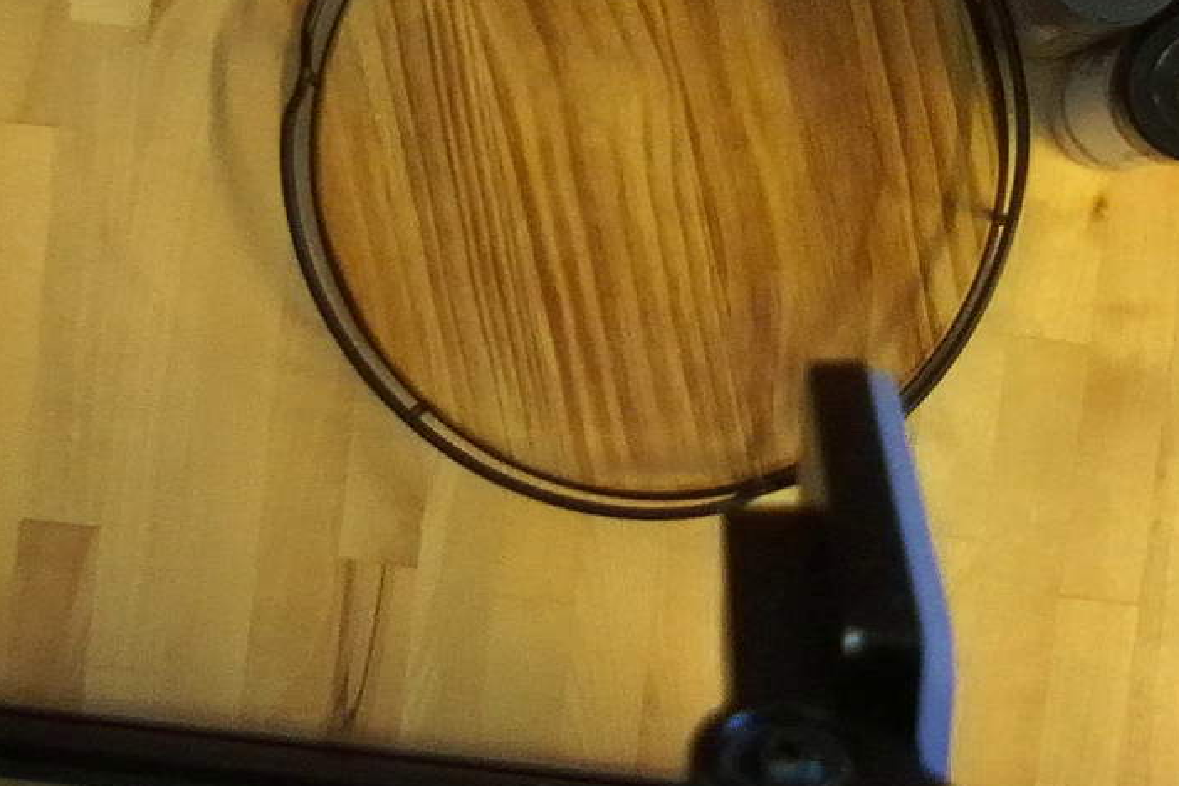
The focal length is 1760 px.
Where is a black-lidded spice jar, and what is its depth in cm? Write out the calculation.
Location: (1173, 88)
Edge pixels: (1157, 23), (1167, 162)
Span in the image = sqrt((1167 - 1157)^2 + (162 - 23)^2) = 139 px
Physical span: about 3.9 cm
Distance from the camera = focal length * physical span / span in the image = 1760 * 3.9 / 139 = 49.4 cm
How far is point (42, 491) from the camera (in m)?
0.62
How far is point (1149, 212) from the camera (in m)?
0.61
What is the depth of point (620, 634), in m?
0.62
